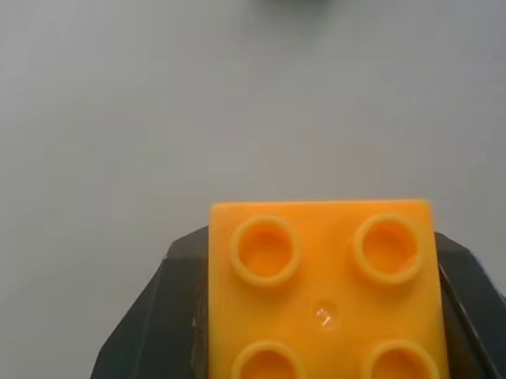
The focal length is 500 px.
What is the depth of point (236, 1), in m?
0.17
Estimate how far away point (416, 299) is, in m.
0.07
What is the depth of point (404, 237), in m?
0.07
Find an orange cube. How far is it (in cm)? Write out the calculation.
Location: (329, 350)
Edges: (209, 320), (441, 320)
Apparent span = 441 - 209 = 232 px
Actual span ~ 3.2 cm
Distance = focal length * actual span / apparent span = 500 * 3.2 / 232 = 6.9 cm
